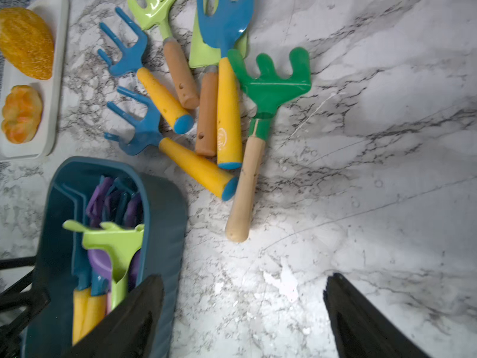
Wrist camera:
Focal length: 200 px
Question: With image x growing to the right, if the target is the green rake @ 270,84 and the gripper is at the blue rake @ 142,130, is the error (target x minus gripper x) negative or positive?
Answer: Positive.

Question: Which way would a fan aimed from the green rake @ 270,84 at the blue rake @ 142,130 push the air, left or right as seen by the camera?
Answer: Left.

